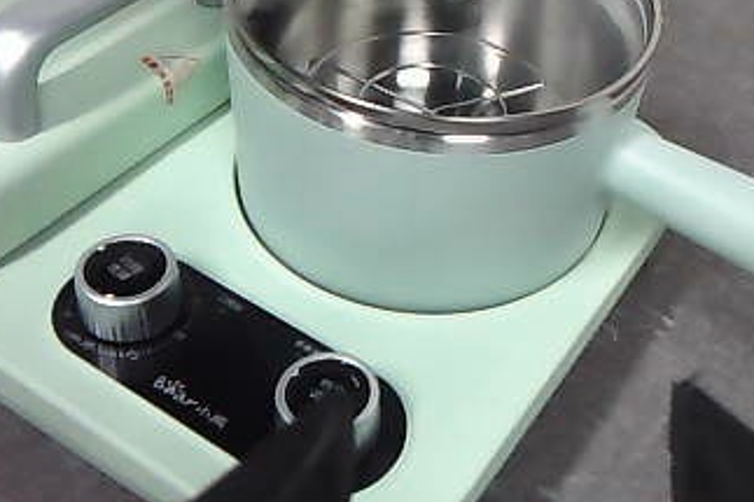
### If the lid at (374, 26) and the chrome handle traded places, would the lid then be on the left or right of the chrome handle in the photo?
Left.

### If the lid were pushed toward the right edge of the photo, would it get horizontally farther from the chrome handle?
Yes.

